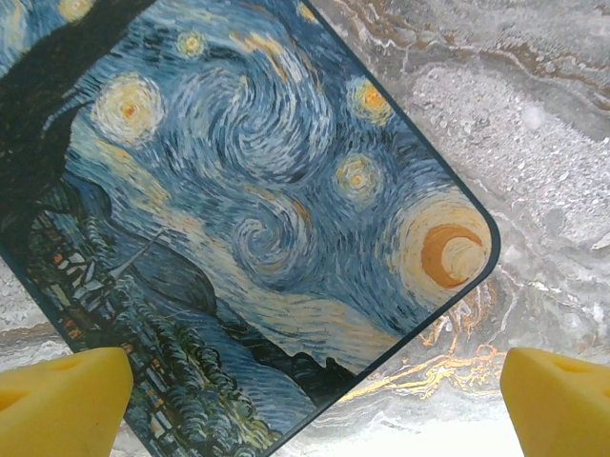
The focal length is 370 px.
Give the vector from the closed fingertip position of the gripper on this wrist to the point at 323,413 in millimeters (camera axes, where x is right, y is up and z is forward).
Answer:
(8, -58, 93)

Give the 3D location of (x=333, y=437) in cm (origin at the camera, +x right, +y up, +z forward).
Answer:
(1.5, -10.5, 18.6)

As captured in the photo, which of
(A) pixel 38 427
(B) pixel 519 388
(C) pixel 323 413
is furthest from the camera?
(C) pixel 323 413

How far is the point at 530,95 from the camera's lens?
0.645 feet

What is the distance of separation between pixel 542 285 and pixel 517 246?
2.4 cm

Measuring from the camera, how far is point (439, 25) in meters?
0.199

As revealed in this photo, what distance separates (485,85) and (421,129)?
0.043 meters

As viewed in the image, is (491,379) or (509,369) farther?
(491,379)

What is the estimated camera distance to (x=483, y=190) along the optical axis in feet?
0.634

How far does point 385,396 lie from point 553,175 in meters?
0.144

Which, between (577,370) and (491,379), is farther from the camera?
(491,379)

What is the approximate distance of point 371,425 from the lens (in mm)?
186

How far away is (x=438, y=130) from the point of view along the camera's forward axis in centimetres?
19.5

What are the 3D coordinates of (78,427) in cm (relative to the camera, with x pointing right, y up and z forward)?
(-4.6, -4.0, 7.5)

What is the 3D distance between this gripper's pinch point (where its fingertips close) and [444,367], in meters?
0.123

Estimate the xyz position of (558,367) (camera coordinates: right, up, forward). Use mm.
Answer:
(53, -29, 77)

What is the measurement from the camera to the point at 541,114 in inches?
7.71

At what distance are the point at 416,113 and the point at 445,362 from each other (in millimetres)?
129

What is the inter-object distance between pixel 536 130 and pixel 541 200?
3.7 cm

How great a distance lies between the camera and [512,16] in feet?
0.654

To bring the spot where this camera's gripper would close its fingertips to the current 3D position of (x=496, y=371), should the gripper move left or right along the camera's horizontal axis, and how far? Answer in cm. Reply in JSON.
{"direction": "right", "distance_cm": 9.6}

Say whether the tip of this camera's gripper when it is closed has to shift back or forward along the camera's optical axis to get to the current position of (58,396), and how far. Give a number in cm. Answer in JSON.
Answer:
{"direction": "back", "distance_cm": 2.4}

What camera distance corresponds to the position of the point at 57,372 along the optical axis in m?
0.076

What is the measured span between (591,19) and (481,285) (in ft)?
0.508

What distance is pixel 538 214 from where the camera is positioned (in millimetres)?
192

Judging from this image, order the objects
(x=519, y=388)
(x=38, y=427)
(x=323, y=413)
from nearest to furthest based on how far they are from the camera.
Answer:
(x=38, y=427) → (x=519, y=388) → (x=323, y=413)

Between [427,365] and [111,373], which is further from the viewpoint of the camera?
[427,365]
